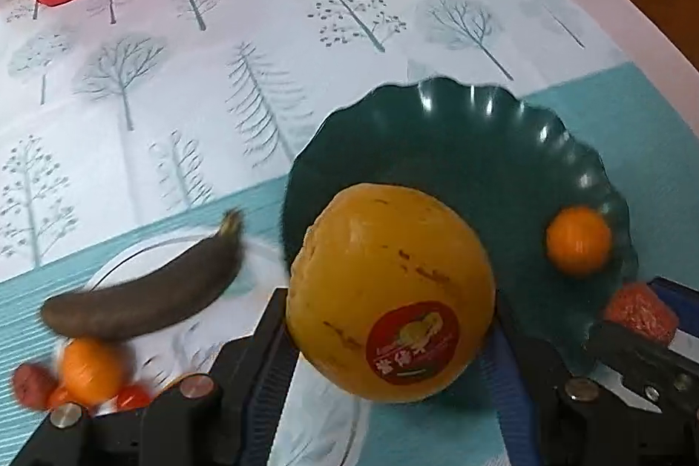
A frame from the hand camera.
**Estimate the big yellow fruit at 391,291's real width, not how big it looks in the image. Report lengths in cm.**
4.6

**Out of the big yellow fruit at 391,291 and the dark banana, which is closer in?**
big yellow fruit

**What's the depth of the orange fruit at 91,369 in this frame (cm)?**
19.9

